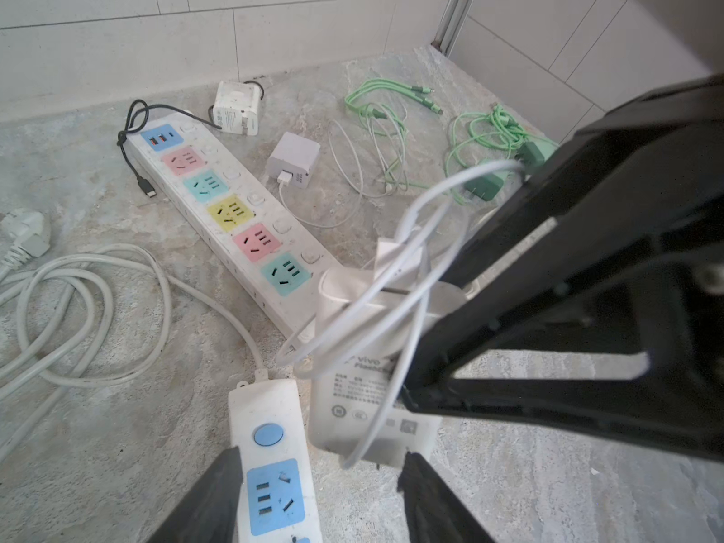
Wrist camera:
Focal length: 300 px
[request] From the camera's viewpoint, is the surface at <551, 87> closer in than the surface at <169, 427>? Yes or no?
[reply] No
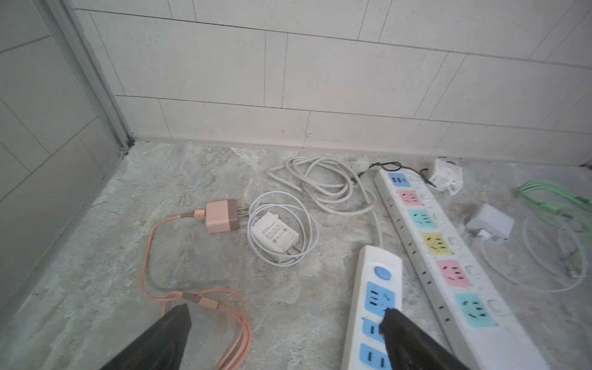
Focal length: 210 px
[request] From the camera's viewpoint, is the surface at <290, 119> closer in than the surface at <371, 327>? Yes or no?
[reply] No
